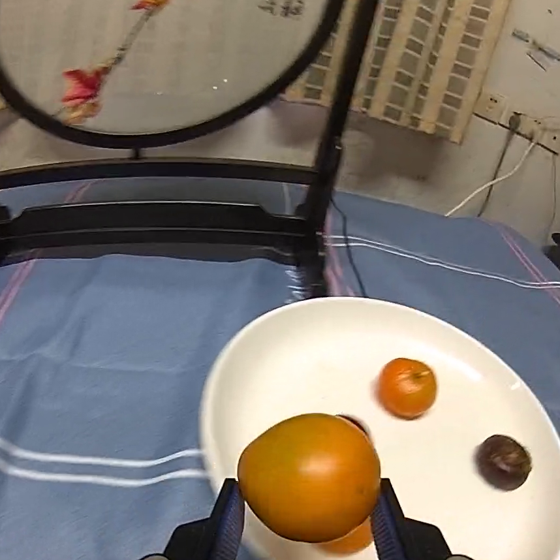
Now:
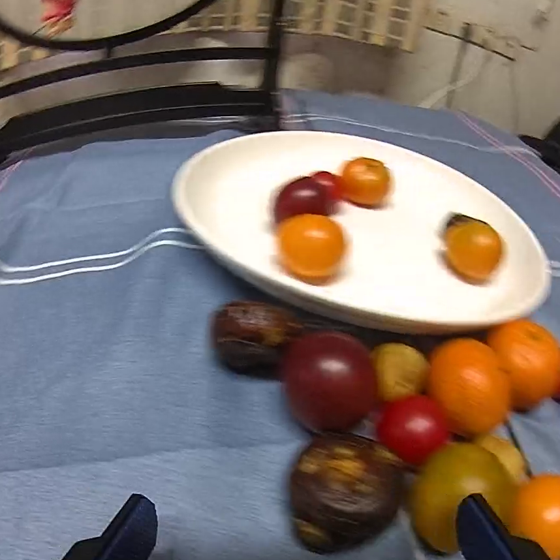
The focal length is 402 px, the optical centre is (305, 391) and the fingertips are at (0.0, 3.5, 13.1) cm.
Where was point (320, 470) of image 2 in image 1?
out of view
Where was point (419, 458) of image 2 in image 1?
out of view
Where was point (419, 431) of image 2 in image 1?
out of view
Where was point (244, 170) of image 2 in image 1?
[278, 363]
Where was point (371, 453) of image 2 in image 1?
out of view
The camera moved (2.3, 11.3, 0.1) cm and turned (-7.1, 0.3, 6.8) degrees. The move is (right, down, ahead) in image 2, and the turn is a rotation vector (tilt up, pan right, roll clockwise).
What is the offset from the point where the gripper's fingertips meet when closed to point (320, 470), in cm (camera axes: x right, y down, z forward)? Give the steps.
Match in image 1: out of view, so can't triangulate
Depth: about 13.5 cm
Right of the camera = (x - centre x) * depth / focal length = (320 - 305) * 13.5 / 402 = 0.5 cm
Down from the camera = (y - centre y) * depth / focal length = (470 - 391) * 13.5 / 402 = 2.7 cm
From the fingertips = (right, down, depth) - fingertips = (0.5, 2.7, 13.5) - (0.0, 3.5, 13.1) = (0.5, -0.8, 0.4) cm
Is that point where the fingertips would close? maybe
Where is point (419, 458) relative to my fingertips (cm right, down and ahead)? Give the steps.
Match in image 1: out of view, so can't triangulate
Depth: about 14.7 cm
Right of the camera = (x - centre x) * depth / focal length = (419 - 305) * 14.7 / 402 = 4.2 cm
Down from the camera = (y - centre y) * depth / focal length = (458 - 391) * 14.7 / 402 = 2.4 cm
From the fingertips = (right, down, depth) - fingertips = (4.2, 2.4, 14.7) - (0.0, 3.5, 13.1) = (4.2, -1.1, 1.6) cm
Is that point where the fingertips would close? no
